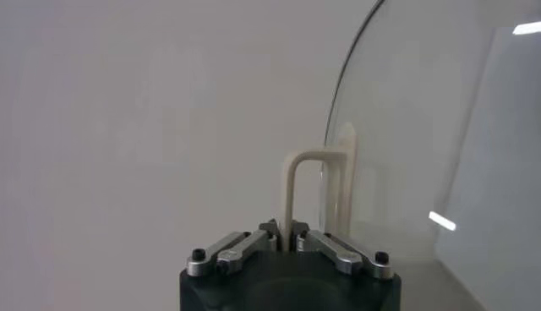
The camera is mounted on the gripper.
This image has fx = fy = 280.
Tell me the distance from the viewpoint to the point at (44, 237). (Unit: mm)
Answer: 724 millimeters
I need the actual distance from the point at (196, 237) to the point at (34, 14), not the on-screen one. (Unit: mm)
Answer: 608 millimeters
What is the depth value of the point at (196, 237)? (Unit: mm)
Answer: 673 millimeters
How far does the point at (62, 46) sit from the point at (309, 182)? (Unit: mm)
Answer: 622 millimeters
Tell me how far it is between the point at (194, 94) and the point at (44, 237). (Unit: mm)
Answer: 568 millimeters
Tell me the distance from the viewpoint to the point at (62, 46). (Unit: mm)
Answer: 606 millimeters
